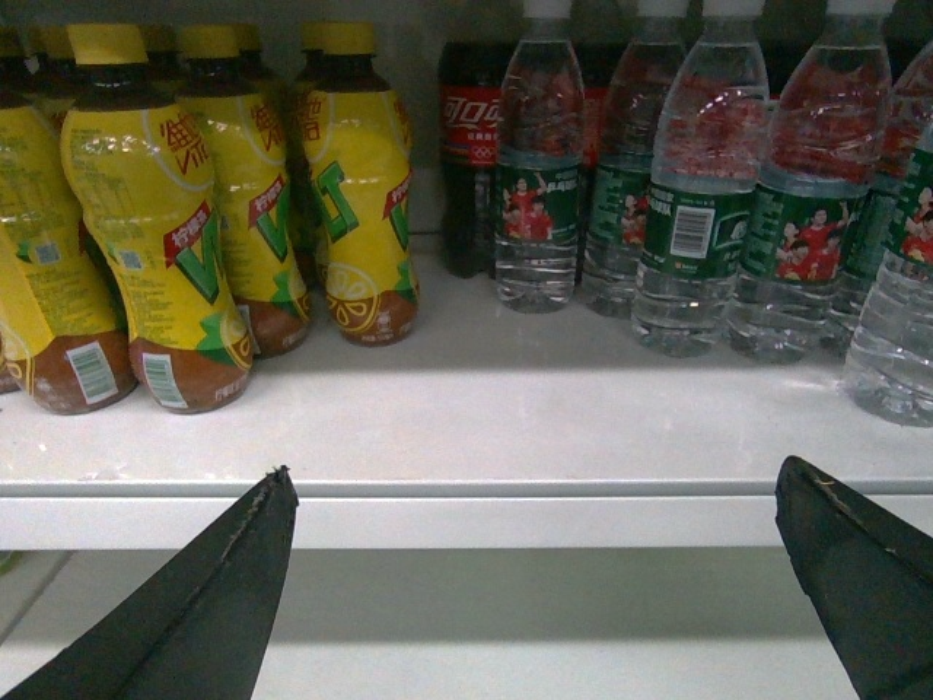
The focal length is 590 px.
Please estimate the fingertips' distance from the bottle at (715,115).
approx 12.2 inches
